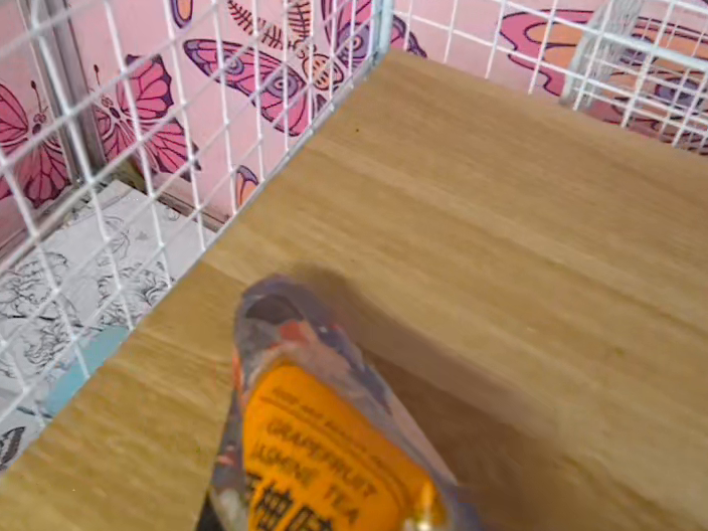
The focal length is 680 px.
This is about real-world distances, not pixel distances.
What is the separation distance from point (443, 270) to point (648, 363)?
0.04 meters

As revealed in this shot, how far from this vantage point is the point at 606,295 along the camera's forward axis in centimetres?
14.7

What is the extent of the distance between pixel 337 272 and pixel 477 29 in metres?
0.37

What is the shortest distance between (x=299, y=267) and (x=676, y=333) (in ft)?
0.26

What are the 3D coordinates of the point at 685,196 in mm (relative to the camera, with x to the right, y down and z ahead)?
(79, -16, 169)

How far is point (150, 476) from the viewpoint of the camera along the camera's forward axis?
0.11 metres

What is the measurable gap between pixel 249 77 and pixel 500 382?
20.49 inches

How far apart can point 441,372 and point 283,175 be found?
0.06 meters

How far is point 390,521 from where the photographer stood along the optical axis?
0.09m

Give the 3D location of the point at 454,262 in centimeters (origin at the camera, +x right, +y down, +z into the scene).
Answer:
(2.1, -0.1, 15.0)

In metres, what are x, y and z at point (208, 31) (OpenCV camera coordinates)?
(-0.130, -0.194, 0.586)

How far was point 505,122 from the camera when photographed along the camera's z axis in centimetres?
18.3

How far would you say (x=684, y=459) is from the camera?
4.89 inches

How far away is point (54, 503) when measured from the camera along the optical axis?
10.5 cm

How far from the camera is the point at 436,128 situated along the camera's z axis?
0.588 ft

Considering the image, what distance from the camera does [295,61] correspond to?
55.9 cm

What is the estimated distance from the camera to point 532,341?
0.14 meters
